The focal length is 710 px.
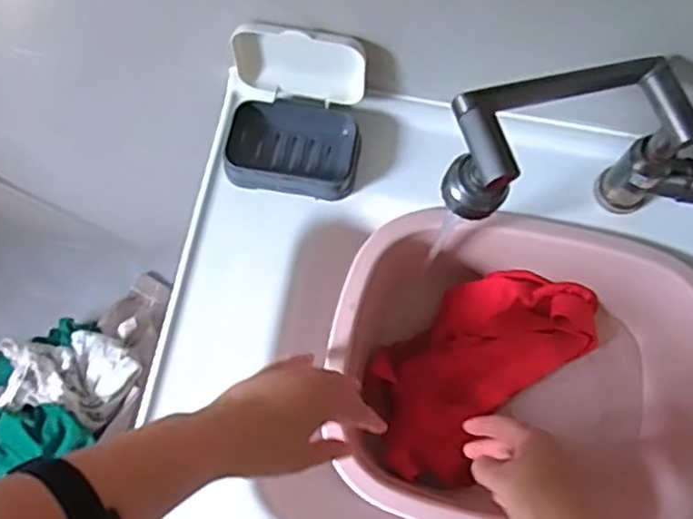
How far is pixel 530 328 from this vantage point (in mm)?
735

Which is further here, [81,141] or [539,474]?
[81,141]

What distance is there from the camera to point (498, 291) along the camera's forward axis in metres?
0.731

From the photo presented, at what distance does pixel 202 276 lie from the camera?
2.189 feet

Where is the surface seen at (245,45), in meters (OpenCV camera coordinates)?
(-0.093, -0.198, 0.662)

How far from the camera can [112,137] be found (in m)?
1.362

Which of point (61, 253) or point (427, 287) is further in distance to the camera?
point (61, 253)

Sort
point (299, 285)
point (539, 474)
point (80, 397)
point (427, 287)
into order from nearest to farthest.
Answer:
point (539, 474)
point (299, 285)
point (427, 287)
point (80, 397)

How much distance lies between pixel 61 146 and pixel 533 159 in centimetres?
95.9

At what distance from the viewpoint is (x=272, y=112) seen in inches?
27.63

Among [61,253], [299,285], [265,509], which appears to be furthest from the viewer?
[61,253]

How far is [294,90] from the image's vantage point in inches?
27.54

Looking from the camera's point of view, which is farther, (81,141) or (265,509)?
(81,141)

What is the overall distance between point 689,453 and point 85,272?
1.190 meters

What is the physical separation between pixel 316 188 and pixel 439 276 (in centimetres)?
17.4

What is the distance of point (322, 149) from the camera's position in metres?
0.699

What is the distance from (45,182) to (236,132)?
2.653ft

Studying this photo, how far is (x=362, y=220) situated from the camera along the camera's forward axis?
699 millimetres

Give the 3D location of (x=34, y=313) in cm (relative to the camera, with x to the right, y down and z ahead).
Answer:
(-62.0, 10.7, 144.0)

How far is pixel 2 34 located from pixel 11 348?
0.540m

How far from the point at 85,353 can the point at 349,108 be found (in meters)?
0.807

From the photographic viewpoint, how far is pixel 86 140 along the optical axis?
1.342m

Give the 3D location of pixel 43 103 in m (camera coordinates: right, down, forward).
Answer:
(-0.532, -0.274, 1.271)
